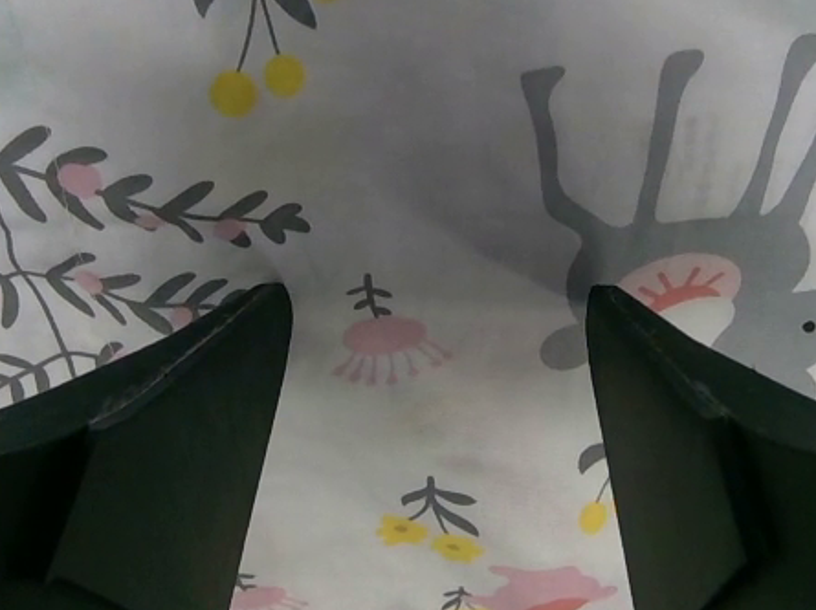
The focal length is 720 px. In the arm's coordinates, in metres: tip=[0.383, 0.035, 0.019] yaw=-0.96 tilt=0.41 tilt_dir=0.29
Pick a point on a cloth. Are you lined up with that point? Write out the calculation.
Cloth: pixel (444, 48)
Going straight down, the gripper lands at: (437, 297)
Offset right in the picture: about 0.001 m
Offset up in the picture: about 0.053 m
Picture right, in the arm's axes = (cos(yaw), sin(yaw)) = (cos(-0.96), sin(-0.96)) = (0.574, -0.819)
Picture up, in the arm's axes = (-sin(yaw), cos(yaw)) = (0.819, 0.574)
Move = offset right * picture right + offset up * picture up = 0.001 * (0.574, -0.819) + 0.053 * (0.819, 0.574) = (0.044, 0.030) m
Goal = tip + move = (0.383, 0.035) + (0.044, 0.030) = (0.427, 0.065) m
Length of the move = sqrt(0.044^2 + 0.030^2) = 0.053 m
Lined up (within 0.02 m)? 0.053 >= 0.02, so no
